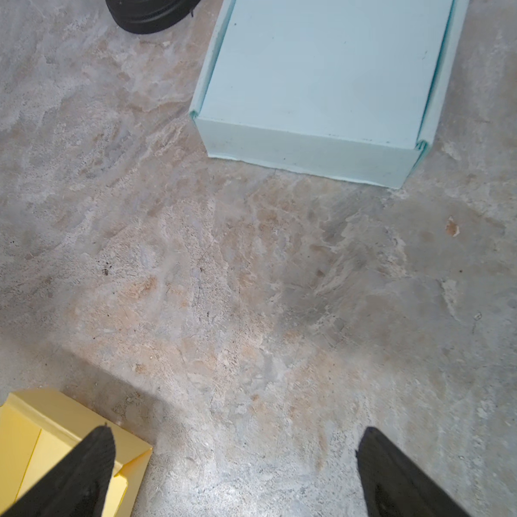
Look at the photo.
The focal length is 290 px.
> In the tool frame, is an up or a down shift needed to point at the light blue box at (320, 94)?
up
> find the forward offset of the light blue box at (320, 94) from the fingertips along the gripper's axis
15.4 centimetres
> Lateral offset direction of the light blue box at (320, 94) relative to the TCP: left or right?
right
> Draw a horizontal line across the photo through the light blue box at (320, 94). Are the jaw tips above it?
no
